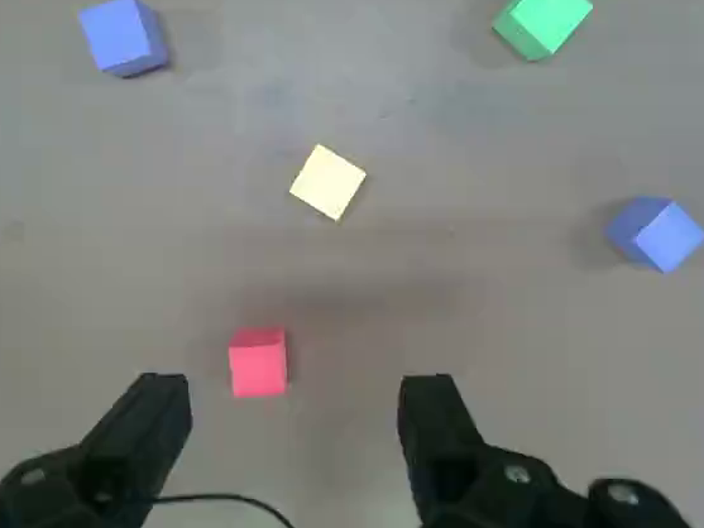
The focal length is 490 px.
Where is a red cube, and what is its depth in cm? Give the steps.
Location: (258, 364)
Opposite edges: (257, 327), (260, 396)
Apparent span = sqrt((260 - 257)^2 + (396 - 327)^2) = 69 px
Actual span: about 8.2 cm
Depth = focal length * actual span / apparent span = 490 * 8.2 / 69 = 58.2 cm
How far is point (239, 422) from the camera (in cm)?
63.8
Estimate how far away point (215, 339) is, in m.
0.62
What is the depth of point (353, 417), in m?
0.64
